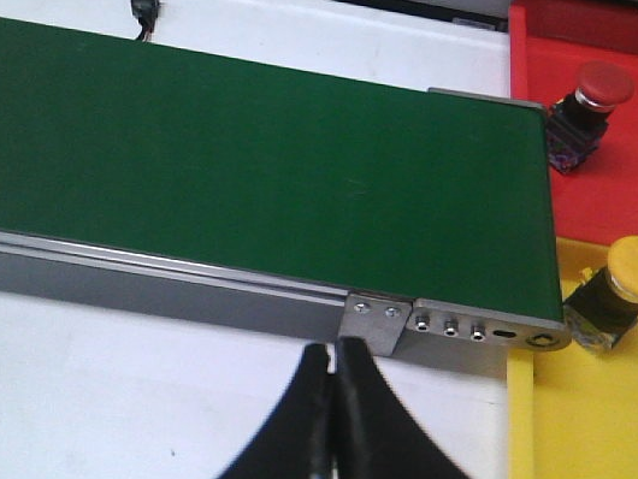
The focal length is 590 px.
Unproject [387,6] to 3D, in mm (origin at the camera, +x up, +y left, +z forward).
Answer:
(209, -61, 528)

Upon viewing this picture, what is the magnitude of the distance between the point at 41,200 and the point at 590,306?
30.4cm

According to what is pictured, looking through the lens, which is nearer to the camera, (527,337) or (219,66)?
(527,337)

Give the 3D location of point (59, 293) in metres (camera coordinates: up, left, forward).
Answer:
(-0.030, 0.147, 0.343)

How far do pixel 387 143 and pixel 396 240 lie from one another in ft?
0.219

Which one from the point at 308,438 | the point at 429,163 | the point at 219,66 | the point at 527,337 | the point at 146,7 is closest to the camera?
the point at 308,438

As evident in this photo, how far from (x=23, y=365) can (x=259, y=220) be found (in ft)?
0.502

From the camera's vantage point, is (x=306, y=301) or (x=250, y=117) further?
(x=250, y=117)

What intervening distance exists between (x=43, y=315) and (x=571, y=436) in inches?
12.01

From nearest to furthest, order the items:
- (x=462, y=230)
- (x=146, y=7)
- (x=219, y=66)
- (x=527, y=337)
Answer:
(x=527, y=337), (x=462, y=230), (x=219, y=66), (x=146, y=7)

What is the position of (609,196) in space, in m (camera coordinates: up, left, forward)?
(0.031, -0.211, 0.428)

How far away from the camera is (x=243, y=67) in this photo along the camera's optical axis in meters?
0.370

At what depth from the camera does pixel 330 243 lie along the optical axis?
0.307 m

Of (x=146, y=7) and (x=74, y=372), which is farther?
(x=146, y=7)

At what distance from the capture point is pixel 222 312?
337 mm

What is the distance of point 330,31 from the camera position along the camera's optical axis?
50.3cm

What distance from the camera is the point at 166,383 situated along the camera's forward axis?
0.332 metres

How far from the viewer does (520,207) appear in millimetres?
330

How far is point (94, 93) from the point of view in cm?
34.8

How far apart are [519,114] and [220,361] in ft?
0.771

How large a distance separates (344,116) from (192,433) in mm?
199

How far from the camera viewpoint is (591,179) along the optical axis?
17.13 inches

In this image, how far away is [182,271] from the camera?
11.78 inches
